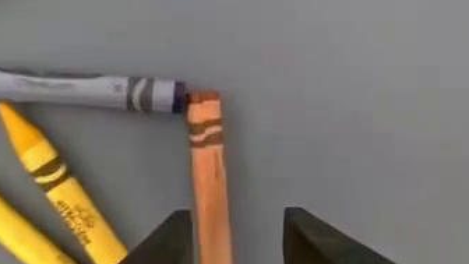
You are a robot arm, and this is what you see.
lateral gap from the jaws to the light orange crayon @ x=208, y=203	Left: 0.7 cm.
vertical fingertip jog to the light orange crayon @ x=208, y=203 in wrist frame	Up: 0.7 cm.
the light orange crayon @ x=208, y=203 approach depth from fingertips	0.5 cm.
